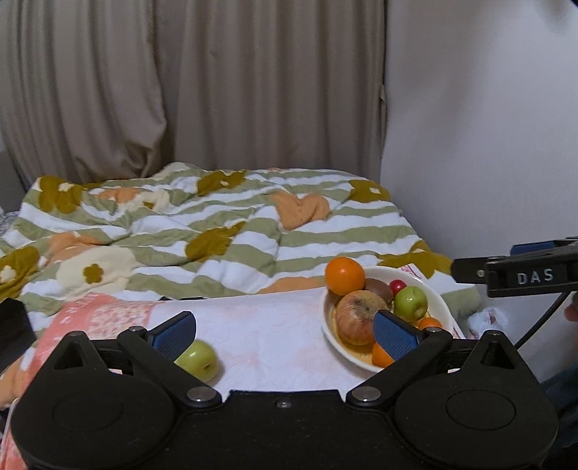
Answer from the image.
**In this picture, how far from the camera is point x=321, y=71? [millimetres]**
1222

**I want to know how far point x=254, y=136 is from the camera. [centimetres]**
139

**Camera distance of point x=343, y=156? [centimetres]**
153

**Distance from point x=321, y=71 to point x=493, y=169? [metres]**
0.94

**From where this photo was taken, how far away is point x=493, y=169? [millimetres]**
680

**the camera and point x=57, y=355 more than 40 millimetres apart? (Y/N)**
Y

